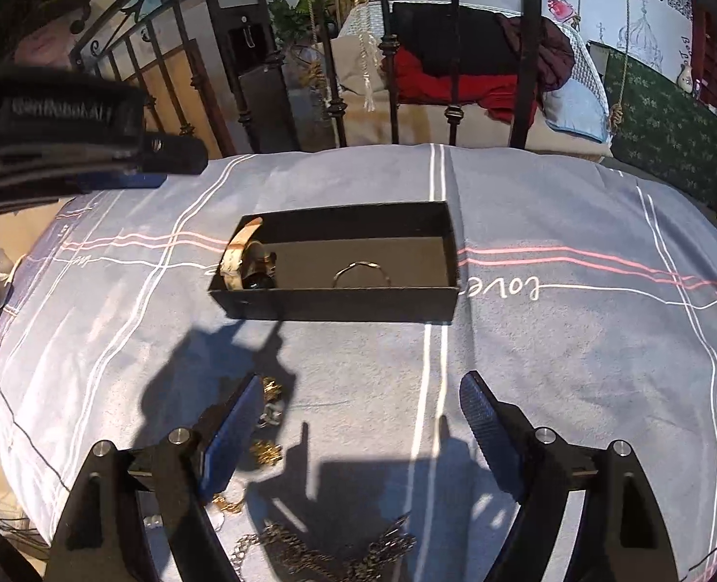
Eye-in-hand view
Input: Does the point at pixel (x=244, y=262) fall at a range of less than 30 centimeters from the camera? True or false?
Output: True.
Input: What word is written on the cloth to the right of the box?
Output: "love", upside down
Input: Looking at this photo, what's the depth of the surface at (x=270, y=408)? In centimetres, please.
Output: 19.7 centimeters.
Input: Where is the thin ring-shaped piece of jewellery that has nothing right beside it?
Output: It is inside the open box, near its front edge.
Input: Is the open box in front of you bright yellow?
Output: No, it's black.
